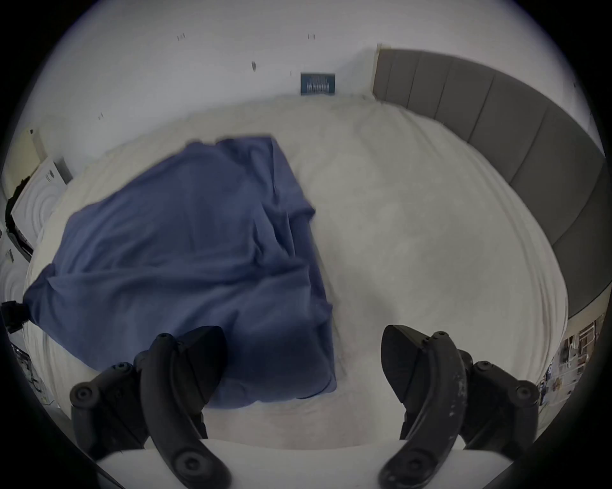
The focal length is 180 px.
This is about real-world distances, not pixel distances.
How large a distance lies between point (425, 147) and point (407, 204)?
215mm

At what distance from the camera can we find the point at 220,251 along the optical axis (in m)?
0.203

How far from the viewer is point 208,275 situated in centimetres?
18.6

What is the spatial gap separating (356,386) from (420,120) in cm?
61.1

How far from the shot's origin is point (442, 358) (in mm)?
64

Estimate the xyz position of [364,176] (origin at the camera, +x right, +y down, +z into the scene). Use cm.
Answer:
(7.7, -9.1, 22.3)

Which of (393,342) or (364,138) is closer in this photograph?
(393,342)

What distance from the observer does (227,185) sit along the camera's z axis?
263 millimetres

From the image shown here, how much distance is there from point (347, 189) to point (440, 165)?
213 mm

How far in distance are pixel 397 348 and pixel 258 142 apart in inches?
15.02

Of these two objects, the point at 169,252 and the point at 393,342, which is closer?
the point at 393,342

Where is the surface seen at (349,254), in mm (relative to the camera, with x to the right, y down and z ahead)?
(39, 9, 160)

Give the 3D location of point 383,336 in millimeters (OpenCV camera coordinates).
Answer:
(65, 77, 131)

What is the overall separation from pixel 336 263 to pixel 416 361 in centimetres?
10.0

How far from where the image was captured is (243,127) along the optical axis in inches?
13.38

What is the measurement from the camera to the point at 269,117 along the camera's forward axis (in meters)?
0.378

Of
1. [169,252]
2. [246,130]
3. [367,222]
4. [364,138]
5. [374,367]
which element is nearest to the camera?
[374,367]

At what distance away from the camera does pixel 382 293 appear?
13.9 cm

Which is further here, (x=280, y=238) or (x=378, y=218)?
(x=280, y=238)

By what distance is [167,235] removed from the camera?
0.216 metres

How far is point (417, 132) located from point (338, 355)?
47.8 centimetres

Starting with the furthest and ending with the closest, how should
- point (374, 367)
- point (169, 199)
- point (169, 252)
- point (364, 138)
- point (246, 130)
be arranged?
point (246, 130) → point (364, 138) → point (169, 199) → point (169, 252) → point (374, 367)

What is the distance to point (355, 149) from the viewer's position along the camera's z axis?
0.266 m
